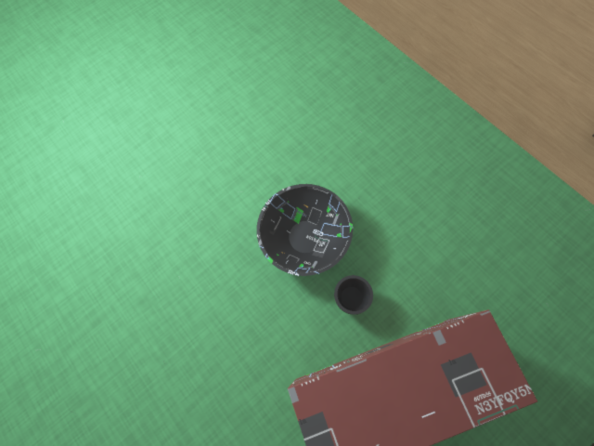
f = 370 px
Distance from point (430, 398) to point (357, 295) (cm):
19
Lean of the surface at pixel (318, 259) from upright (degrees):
45
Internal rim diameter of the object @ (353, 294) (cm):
5
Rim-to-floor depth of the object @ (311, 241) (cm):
5
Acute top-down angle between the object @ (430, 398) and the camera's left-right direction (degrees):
20
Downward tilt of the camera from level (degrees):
71
